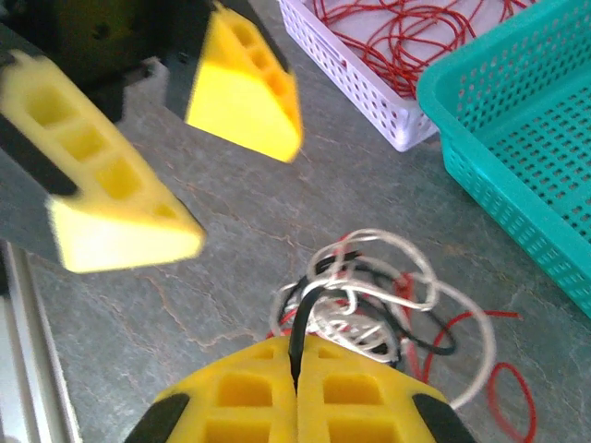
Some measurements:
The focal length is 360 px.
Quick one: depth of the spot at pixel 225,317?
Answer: 32.7 cm.
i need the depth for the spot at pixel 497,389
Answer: 27.3 cm.
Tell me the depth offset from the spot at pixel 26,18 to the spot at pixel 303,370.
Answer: -4.3 cm.
